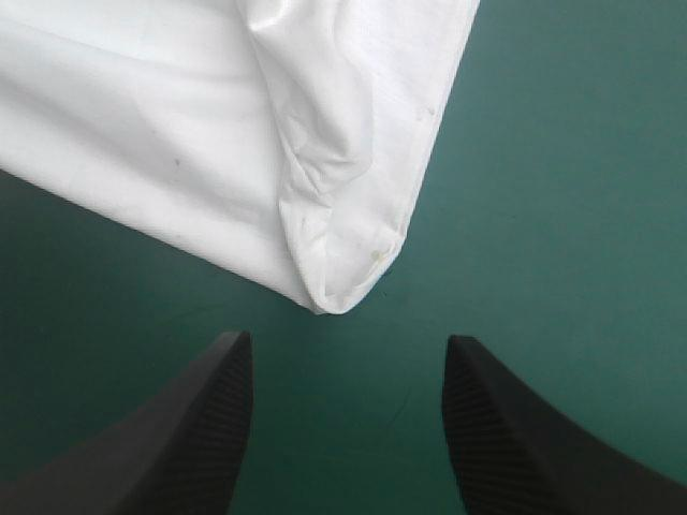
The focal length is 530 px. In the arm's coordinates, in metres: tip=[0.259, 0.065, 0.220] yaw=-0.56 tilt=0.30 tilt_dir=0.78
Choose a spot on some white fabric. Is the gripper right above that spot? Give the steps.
White fabric: pixel (256, 133)
Going straight down, the gripper lands at: (324, 278)
Gap right in the image ≈ -0.034 m
Gap up in the image ≈ 0.069 m
Image right, in the arm's axes = (cos(yaw), sin(yaw)) = (cos(-0.56), sin(-0.56)) = (0.847, -0.531)
Image up, in the arm's axes = (-sin(yaw), cos(yaw)) = (0.531, 0.847)
Move = gap right × image right + gap up × image up = -0.034 × (0.847, -0.531) + 0.069 × (0.531, 0.847) = (0.008, 0.076) m
Goal = tip + move = (0.259, 0.065) + (0.008, 0.076) = (0.267, 0.141) m
Distance to move = √(0.008² + 0.076²) = 0.076 m
Lined up (within 0.02 m)? 0.076 ≥ 0.02, so no
